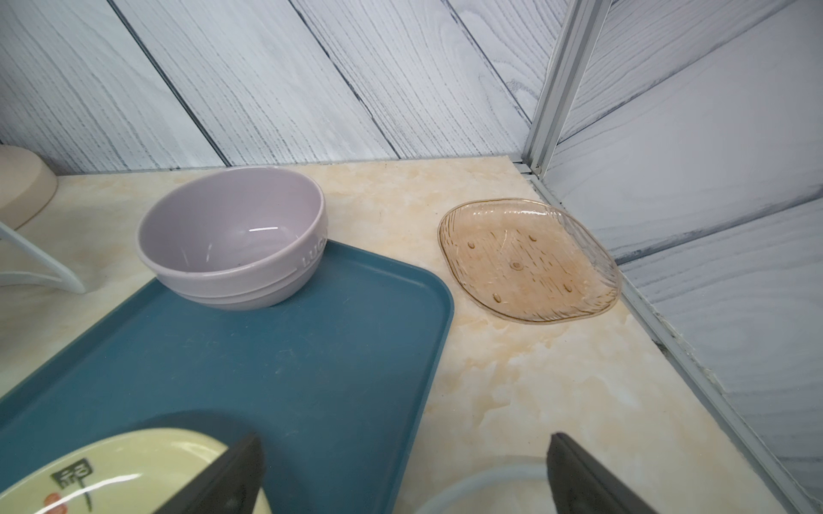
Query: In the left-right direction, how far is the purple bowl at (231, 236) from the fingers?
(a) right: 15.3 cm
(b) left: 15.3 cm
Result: (b) left: 15.3 cm
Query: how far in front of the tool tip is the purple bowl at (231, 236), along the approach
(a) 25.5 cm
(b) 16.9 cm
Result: (b) 16.9 cm
